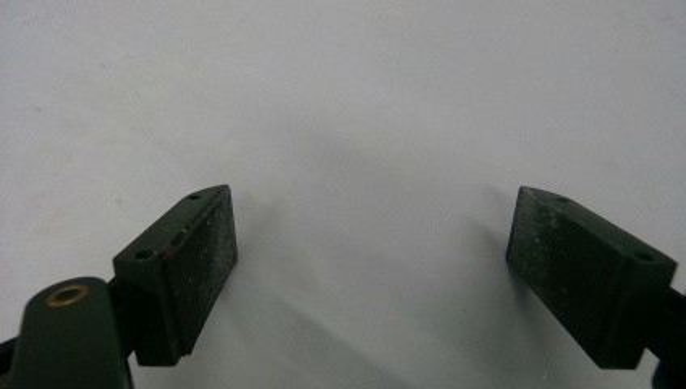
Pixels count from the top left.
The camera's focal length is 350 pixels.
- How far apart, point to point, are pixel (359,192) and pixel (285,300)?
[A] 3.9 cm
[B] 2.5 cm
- [A]
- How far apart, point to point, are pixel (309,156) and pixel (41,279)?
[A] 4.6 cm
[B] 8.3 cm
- [B]
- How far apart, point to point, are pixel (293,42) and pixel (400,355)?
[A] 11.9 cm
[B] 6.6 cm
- [A]
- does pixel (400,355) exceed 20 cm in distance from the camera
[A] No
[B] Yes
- [A]
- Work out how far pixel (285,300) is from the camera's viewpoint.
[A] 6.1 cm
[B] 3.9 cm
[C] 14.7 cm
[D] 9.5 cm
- [D]
